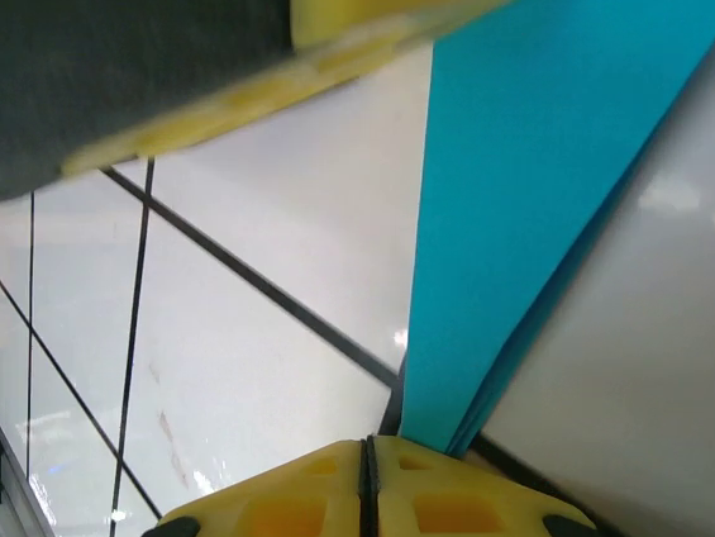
What's the straight distance from pixel (x=292, y=257) over to the paper @ (x=524, y=200)? (in centimeters) No need to be exact. Reply in plain English.
The distance is about 5 cm.
Compute the depth of pixel (x=256, y=417) in camera coordinates. (in centimeters) No need to be exact. Reply in plain English.
About 12 cm.
Pixel (x=239, y=245) is further than the paper @ (x=524, y=200) by how much? (in centimeters) No need to be exact. Reply in plain English.
5 cm.
Estimate the distance from the camera to pixel (x=330, y=195). (in centimeters) No need to be exact. Reply in plain English.
About 10 cm from the camera.
Of pixel (x=570, y=317) and pixel (x=292, y=257), which has the smaller depth? Reply in plain English.
That would be pixel (x=570, y=317).
